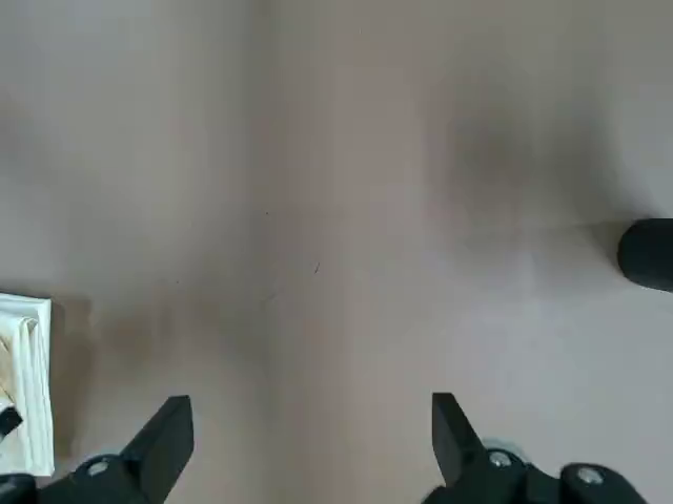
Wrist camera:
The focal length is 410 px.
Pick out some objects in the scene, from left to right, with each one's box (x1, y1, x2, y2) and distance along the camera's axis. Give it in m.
- folded white cloth: [0, 294, 54, 476]; 0.549 m
- black cylinder: [617, 218, 673, 292]; 0.504 m

